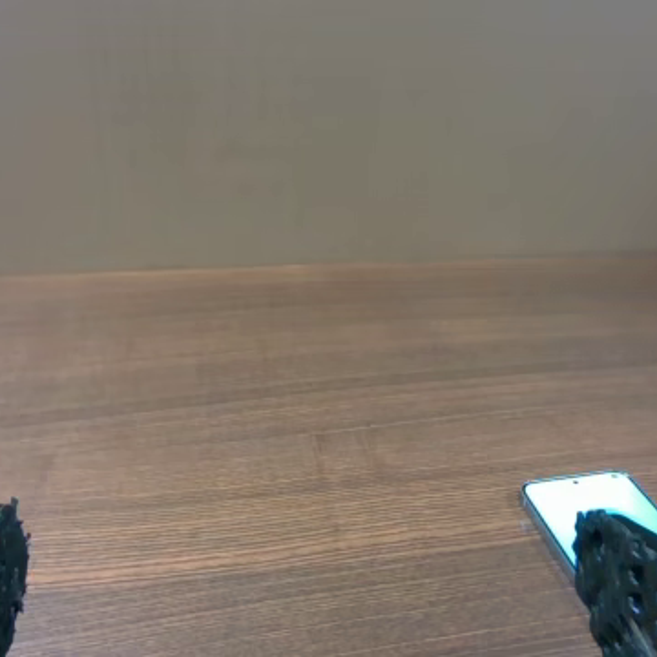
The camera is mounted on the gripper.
Along the gripper's axis, how far is the phone near (561, 495) ahead of the jaws?
[A] 31 mm
[B] 105 mm
[C] 195 mm
[D] 57 mm
Answer: C
L/R offset to the phone near (561, 495) from the tips?
[A] right 145 mm
[B] left 145 mm
Answer: A
